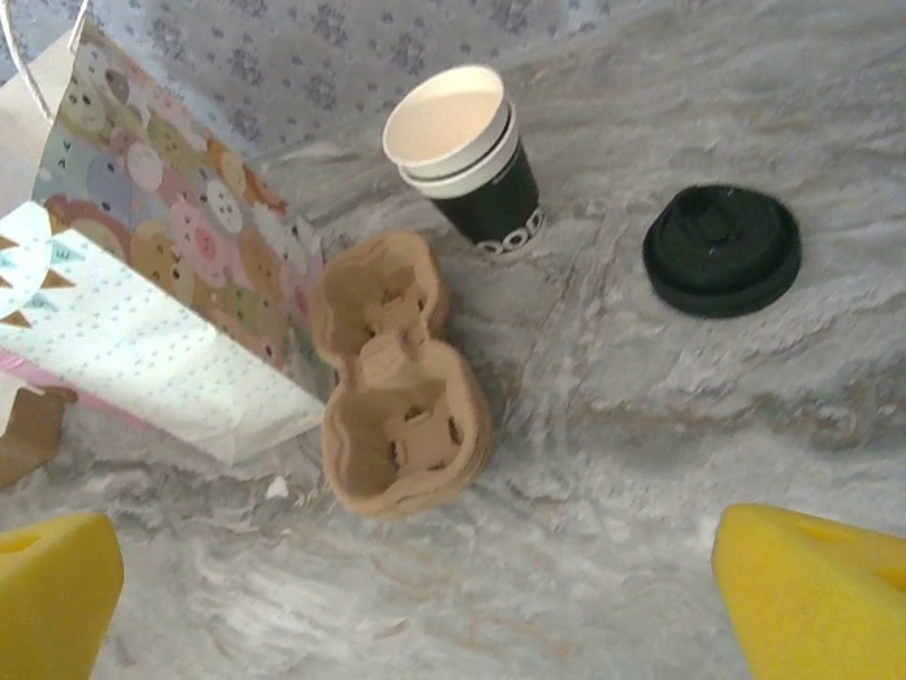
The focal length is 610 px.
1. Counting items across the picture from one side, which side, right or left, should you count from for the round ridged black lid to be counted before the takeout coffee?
Right
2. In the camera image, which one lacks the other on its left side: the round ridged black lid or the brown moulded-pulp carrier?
The brown moulded-pulp carrier
